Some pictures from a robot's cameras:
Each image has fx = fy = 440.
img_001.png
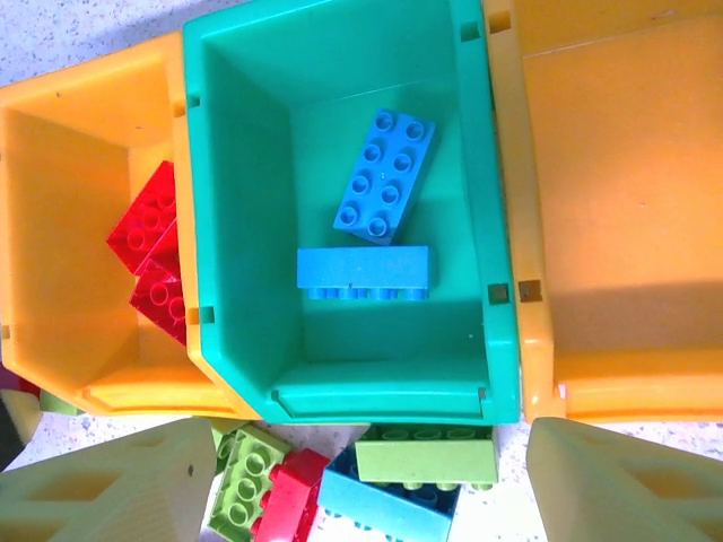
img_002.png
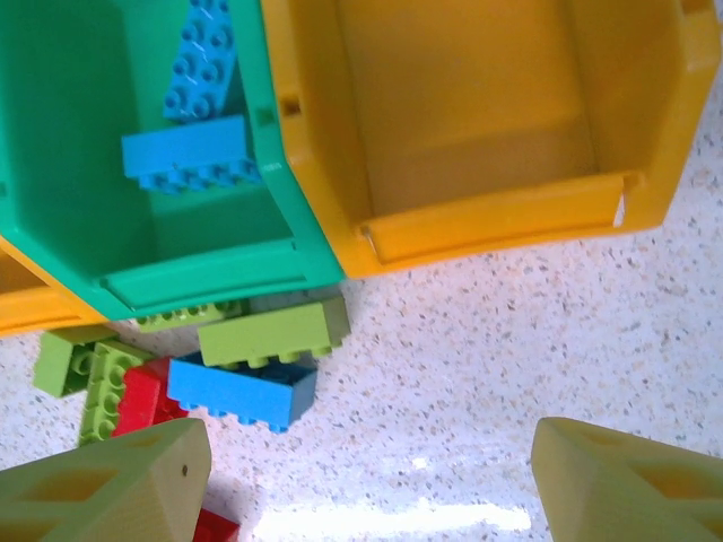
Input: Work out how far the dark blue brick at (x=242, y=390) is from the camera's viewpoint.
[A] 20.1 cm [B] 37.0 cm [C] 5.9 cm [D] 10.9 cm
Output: A
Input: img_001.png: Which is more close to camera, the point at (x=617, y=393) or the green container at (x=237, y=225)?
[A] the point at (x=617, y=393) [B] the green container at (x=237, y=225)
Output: A
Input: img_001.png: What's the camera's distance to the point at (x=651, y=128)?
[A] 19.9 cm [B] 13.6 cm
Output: A
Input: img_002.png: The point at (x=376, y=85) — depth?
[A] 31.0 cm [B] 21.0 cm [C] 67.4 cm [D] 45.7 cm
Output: B
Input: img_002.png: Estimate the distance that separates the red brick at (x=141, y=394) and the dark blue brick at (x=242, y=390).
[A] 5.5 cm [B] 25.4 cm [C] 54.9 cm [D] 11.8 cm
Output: A
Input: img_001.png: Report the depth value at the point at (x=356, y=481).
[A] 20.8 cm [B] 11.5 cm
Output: A
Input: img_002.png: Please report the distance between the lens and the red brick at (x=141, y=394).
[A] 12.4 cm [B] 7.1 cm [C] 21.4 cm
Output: C
